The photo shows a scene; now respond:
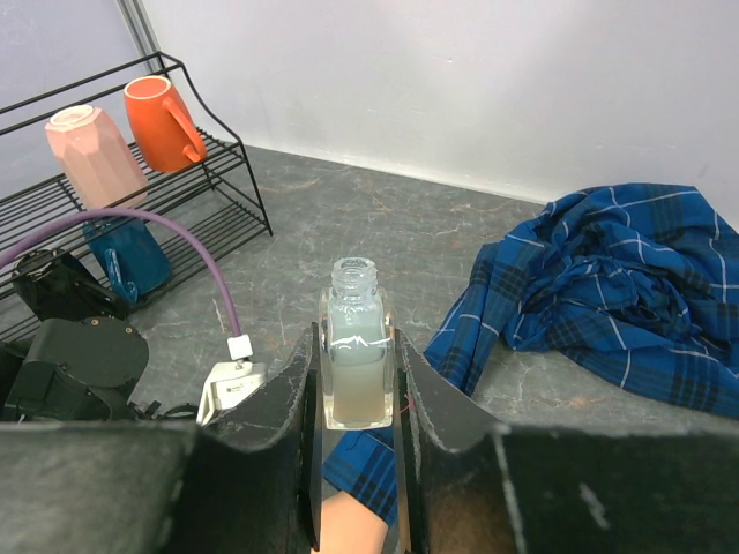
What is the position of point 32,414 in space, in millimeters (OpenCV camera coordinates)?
(-222, 91, 296)

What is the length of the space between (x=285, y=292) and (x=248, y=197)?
0.728ft

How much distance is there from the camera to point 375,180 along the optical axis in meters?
0.808

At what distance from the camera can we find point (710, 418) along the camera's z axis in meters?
0.462

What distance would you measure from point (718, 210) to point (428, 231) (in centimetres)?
41.7

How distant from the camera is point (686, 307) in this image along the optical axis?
500 mm

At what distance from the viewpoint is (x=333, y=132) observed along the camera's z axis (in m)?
0.852

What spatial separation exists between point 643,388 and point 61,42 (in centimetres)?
100.1

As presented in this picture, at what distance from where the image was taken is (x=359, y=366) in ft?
0.424

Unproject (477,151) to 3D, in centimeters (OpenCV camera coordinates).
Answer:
(18.3, -21.0, 74.9)

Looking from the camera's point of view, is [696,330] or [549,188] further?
[549,188]

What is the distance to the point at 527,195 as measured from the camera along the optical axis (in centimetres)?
74.6

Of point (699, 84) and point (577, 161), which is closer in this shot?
point (699, 84)

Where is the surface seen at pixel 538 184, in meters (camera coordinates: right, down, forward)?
(0.281, -0.155, 0.739)

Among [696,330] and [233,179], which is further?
[233,179]

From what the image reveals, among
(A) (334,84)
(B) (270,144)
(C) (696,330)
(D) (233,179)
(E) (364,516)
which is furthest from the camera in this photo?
(B) (270,144)

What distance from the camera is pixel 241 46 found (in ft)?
2.661

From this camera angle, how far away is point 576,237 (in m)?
0.581

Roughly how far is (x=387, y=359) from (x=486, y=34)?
2.078 feet

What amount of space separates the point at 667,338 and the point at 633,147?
295mm

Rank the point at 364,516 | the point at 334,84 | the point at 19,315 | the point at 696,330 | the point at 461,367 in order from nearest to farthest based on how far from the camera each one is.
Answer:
the point at 364,516 → the point at 461,367 → the point at 696,330 → the point at 19,315 → the point at 334,84

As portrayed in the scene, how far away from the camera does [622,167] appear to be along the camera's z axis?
26.14 inches

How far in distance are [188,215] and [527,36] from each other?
1.956 ft
